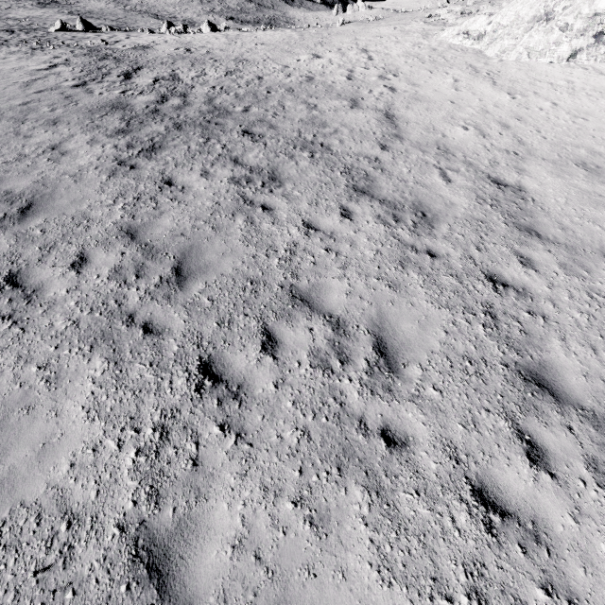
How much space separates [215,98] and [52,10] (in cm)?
7427

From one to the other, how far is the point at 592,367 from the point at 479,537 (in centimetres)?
357

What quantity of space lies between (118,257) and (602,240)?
10.8 metres

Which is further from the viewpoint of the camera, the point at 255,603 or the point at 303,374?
the point at 303,374

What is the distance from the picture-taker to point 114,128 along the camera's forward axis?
10250 millimetres

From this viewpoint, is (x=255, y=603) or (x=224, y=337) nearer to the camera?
(x=255, y=603)

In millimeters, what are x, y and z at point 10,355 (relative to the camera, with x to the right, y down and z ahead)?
(-4361, 799, 4523)

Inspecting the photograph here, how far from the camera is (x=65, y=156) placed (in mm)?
8570

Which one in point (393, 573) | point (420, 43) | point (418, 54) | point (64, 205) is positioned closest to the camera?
point (393, 573)

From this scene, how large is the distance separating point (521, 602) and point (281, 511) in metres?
2.73

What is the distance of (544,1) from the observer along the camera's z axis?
47.1 feet

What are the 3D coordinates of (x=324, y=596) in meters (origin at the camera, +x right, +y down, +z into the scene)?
(0.23, 3.10, 3.19)

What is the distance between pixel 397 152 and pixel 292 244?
5743 millimetres

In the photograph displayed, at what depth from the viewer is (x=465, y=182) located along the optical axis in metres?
8.62

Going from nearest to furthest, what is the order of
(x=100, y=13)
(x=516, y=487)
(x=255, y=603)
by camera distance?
(x=255, y=603) < (x=516, y=487) < (x=100, y=13)

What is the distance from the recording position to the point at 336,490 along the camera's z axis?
378cm

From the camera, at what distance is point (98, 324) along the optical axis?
4996 mm

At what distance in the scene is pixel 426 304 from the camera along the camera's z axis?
575 cm

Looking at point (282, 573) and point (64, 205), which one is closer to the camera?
point (282, 573)

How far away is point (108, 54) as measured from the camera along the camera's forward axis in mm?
20375

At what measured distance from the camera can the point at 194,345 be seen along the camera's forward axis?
4.91m

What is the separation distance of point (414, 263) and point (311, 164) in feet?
15.8

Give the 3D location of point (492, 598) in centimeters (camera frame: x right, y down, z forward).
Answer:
(204, 320, 326)
